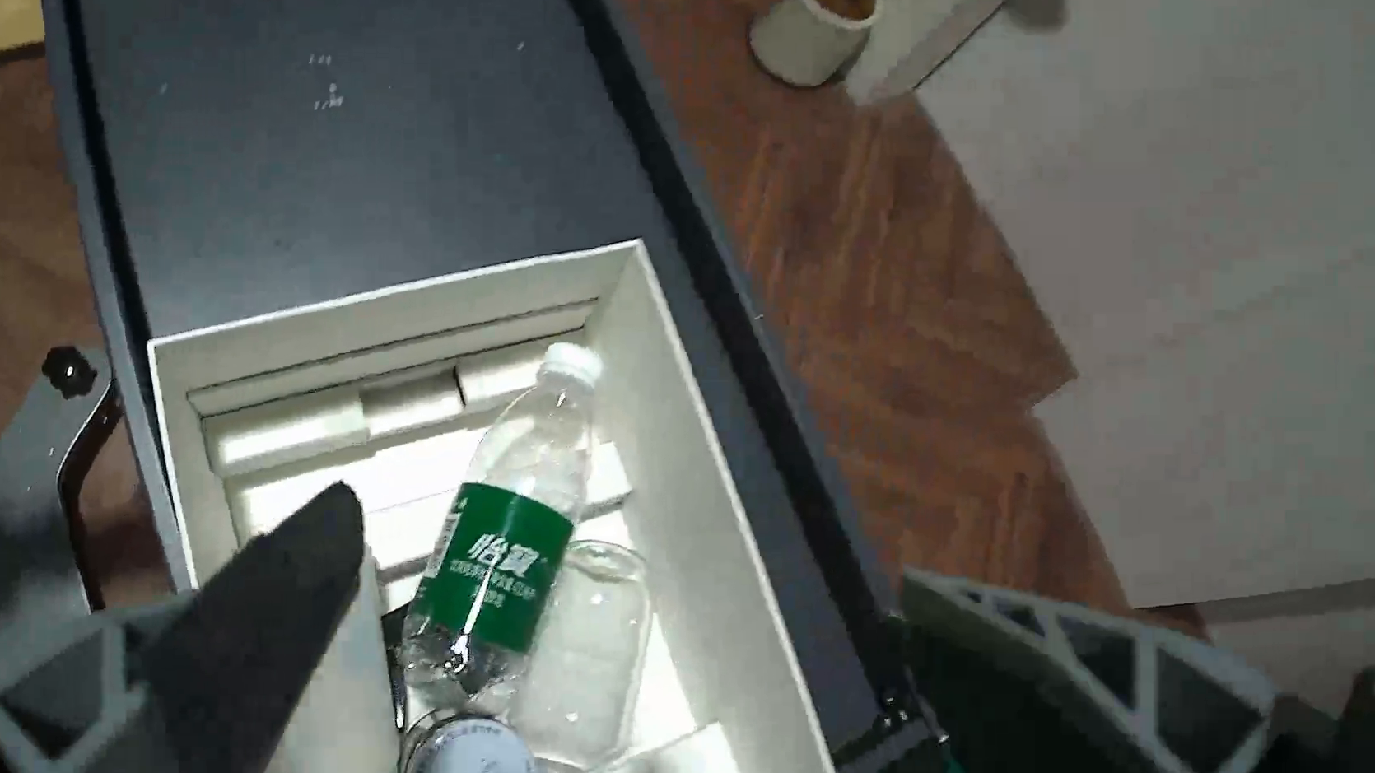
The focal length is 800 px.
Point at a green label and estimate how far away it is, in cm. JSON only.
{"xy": [504, 541], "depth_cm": 36.8}
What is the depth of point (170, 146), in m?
0.467
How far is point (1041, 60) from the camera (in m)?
1.643
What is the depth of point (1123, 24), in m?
1.461
